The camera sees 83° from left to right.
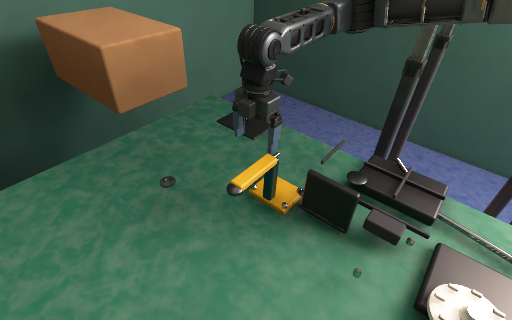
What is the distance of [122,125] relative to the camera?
2138 millimetres

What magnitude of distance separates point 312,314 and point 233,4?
253.9 cm

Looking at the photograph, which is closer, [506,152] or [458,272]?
[458,272]

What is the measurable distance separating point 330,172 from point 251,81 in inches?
16.40

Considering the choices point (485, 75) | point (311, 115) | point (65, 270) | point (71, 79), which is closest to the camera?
point (65, 270)

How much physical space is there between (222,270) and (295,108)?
2275mm

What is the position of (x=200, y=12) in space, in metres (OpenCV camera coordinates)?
(-0.429, -1.141, 2.259)

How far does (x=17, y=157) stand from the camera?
1.687m

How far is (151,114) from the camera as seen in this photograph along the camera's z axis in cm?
229.9

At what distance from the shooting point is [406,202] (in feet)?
2.453

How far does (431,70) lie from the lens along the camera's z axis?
1294mm

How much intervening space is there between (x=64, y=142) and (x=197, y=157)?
4.619 feet

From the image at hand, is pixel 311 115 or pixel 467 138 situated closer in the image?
pixel 467 138

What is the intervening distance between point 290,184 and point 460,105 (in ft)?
6.076

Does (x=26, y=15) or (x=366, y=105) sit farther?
(x=366, y=105)

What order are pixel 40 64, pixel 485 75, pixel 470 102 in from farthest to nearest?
1. pixel 470 102
2. pixel 485 75
3. pixel 40 64

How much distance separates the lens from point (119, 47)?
3.458 ft

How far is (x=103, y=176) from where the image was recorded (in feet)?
2.725

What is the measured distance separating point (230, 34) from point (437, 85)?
1711 mm

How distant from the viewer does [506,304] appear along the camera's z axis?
558mm

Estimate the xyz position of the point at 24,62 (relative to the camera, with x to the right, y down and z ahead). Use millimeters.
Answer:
(-1211, -510, 1527)

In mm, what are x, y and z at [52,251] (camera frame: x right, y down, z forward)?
(-445, 200, 638)

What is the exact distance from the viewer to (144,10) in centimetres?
190.9
